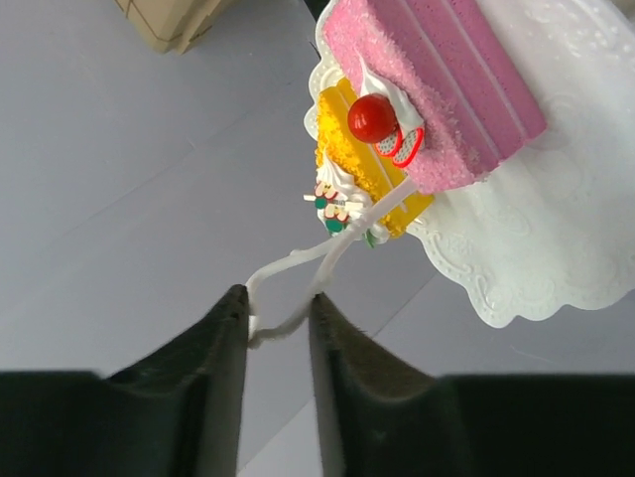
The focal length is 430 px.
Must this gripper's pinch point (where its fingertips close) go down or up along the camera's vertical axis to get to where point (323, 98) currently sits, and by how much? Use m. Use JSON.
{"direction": "up", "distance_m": 0.081}

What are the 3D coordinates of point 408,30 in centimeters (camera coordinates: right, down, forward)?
(3.1, -7.2, 15.2)

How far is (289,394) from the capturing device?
26.30 inches

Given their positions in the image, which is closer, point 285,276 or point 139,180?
point 139,180

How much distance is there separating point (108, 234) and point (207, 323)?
20.05 inches

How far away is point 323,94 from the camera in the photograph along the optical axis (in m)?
0.193

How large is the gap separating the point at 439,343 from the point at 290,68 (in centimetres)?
45.2

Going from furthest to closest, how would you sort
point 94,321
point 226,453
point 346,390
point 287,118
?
point 287,118
point 94,321
point 226,453
point 346,390

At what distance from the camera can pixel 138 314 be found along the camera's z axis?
1.873ft

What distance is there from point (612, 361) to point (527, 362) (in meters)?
0.085

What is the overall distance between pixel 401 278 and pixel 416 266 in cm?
3.5

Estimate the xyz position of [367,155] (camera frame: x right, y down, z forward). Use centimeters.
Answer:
(2.3, -3.8, 19.9)

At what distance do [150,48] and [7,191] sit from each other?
0.807ft

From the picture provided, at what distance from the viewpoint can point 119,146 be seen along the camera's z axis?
54.1 cm

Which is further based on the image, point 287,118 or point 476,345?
point 287,118

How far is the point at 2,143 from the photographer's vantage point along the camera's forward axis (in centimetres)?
48.4

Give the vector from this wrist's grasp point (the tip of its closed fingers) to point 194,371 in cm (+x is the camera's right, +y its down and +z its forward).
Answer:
(-0.8, 0.5, -7.3)

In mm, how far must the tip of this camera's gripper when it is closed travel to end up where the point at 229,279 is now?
488

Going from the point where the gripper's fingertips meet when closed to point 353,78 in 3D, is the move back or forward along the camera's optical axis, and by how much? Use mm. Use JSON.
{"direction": "forward", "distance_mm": 27}

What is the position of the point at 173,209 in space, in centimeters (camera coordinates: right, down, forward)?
(-19.9, -4.0, 57.9)

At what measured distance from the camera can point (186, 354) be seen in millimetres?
85

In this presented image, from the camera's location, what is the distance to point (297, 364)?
0.671 m

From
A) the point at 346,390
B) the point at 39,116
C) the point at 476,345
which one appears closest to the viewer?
the point at 346,390

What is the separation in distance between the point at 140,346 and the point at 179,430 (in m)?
0.585

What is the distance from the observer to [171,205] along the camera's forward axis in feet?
1.893

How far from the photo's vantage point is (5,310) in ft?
1.641

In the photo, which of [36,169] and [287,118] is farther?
[287,118]
